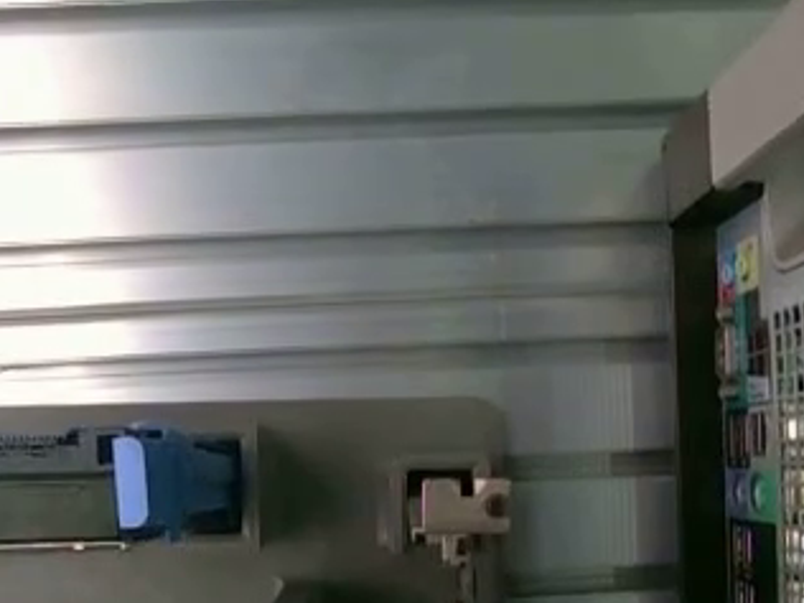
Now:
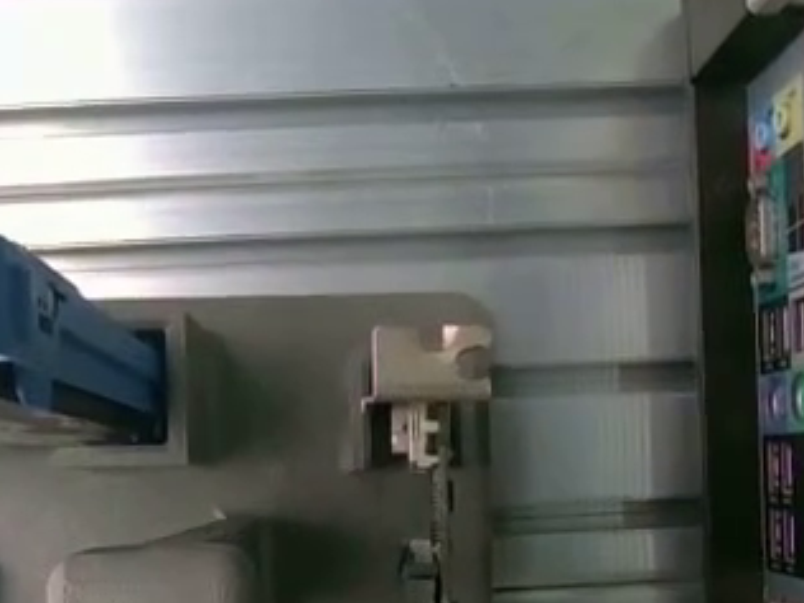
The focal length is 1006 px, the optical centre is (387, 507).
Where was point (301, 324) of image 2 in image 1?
[345, 423]
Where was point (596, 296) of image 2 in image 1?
[591, 397]
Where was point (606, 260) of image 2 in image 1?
[600, 367]
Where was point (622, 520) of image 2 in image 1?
[612, 583]
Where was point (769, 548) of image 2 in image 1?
out of view
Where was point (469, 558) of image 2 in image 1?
out of view
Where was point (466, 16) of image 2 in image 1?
[483, 163]
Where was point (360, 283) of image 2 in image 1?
[393, 387]
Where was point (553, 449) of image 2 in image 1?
[555, 525]
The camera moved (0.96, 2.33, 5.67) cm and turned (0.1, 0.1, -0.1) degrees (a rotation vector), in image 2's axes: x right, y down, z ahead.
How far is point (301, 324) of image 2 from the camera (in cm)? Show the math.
Same point in image 1: (345, 423)
Lens distortion: small
Corrected for the turn = (345, 423) rotated by (-0.1, -0.1, 0.1) degrees = (343, 425)
Shift in y = 425 − 324 = 101 px
Pixels from centre = 425 − 507 = -82 px
Depth = (focal length × move down − pixels from centre × move ahead) / shift = (1006 × 2.33 − (-82) × 5.67) / 101 = (2343.98 − (-464.94)) / 101 = 2808.92 / 101 = 27.8 cm
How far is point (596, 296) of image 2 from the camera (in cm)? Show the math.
Same point in image 1: (591, 397)
Lens distortion: small
Corrected for the turn = (591, 397) rotated by (-0.1, -0.1, 0.1) degrees = (589, 399)
Shift in y = 399 − 296 = 103 px
Pixels from centre = 399 − 507 = -108 px
Depth = (focal length × move down − pixels from centre × move ahead) / shift = (1006 × 2.33 − (-108) × 5.67) / 103 = (2343.98 − (-612.36)) / 103 = 2956.34 / 103 = 28.7 cm
